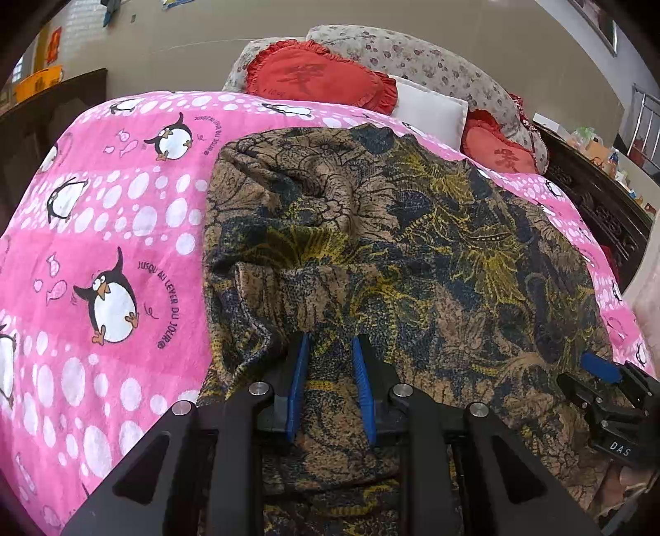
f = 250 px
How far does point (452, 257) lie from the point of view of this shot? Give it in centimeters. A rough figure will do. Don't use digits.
Fifteen centimetres.
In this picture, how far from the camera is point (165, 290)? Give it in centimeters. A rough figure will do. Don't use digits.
Twelve centimetres.
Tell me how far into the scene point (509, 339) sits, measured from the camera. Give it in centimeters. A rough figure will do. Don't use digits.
Thirteen centimetres.
